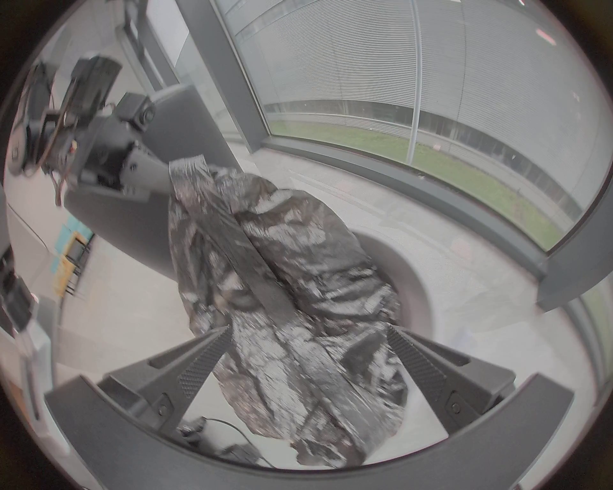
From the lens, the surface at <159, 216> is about 195 mm away.
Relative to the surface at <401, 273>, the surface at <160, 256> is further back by 81 mm.
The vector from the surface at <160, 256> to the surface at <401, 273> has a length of 380 mm.
